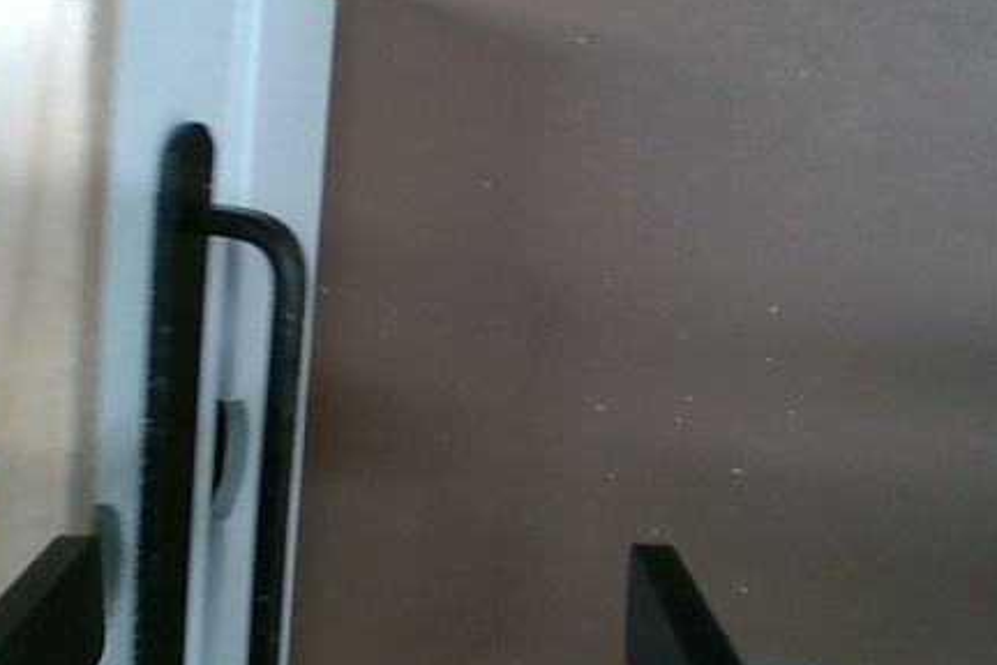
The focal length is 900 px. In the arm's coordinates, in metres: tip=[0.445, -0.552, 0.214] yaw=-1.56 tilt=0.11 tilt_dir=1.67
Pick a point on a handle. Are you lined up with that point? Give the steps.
Handle: at (282, 389)
Going straight down, the gripper lands at: (457, 349)
Offset right in the image ≈ -0.032 m
Offset up in the image ≈ 0.022 m, ignoring height (the point only appears below the landing spot because of the viewpoint)
Image right, in the arm's axes = (cos(yaw), sin(yaw)) = (cos(-1.56), sin(-1.56)) = (0.011, -1.000)
Image up, in the arm's axes = (-sin(yaw), cos(yaw)) = (1.000, 0.011)
Move = offset right × image right + offset up × image up = -0.032 × (0.011, -1.000) + 0.022 × (1.000, 0.011) = (0.022, 0.032) m
Target = tip + move = (0.445, -0.552) + (0.022, 0.032) = (0.467, -0.520) m
Length of the move = √(0.022² + 0.032²) = 0.039 m
Lined up (within 0.02 m)? 0.039 ≥ 0.02, so no
